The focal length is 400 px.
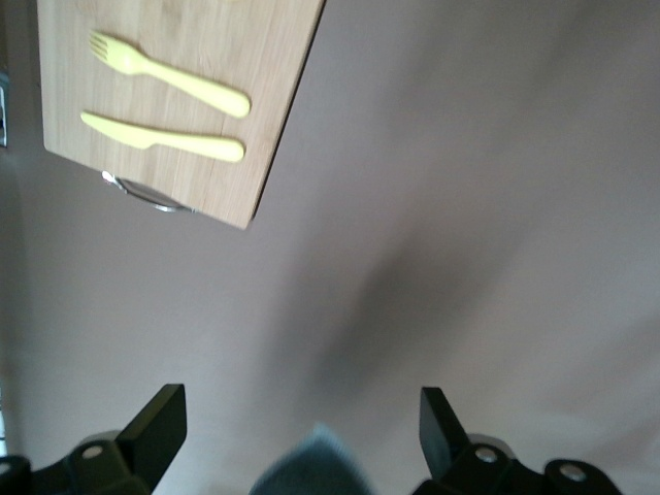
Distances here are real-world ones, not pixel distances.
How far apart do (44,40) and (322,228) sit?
32.4cm

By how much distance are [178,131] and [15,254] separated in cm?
33.0

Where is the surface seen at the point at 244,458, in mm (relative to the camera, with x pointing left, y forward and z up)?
(164, 739, -390)

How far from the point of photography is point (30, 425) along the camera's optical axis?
0.775 meters

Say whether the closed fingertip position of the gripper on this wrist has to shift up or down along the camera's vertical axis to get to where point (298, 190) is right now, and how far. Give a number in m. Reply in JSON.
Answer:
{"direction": "up", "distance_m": 0.124}

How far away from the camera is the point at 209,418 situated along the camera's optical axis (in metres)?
0.685

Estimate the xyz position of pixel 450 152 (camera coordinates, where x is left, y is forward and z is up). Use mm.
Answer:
(-116, 394, 96)

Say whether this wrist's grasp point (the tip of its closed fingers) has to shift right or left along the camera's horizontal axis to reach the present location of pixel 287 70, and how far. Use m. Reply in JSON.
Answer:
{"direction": "left", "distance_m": 0.031}

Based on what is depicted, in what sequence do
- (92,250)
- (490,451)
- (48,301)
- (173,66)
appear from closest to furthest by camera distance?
(490,451) → (173,66) → (92,250) → (48,301)

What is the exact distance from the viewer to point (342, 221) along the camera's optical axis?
1.477 feet

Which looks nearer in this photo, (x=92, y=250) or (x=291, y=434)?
(x=92, y=250)

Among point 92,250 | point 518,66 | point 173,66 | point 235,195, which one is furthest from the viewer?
point 92,250

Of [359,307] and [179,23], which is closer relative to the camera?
[179,23]

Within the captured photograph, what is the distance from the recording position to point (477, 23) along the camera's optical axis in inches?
13.18

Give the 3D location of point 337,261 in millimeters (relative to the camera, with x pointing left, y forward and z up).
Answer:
(-6, 480, -15)

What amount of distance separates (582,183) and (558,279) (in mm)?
118

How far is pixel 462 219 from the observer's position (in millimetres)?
430

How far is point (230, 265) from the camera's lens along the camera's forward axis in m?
0.504

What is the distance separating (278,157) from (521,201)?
0.843ft

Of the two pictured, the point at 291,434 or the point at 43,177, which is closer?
the point at 43,177

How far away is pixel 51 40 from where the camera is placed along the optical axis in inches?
14.69

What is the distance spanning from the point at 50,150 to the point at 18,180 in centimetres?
8.1

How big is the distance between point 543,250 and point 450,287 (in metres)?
0.110

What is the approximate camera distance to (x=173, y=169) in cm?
42.7

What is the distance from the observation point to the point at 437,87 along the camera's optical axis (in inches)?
14.38

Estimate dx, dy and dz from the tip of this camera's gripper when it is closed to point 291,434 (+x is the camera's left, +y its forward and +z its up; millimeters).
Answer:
(60, 516, -258)

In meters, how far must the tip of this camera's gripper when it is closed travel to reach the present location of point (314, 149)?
0.296
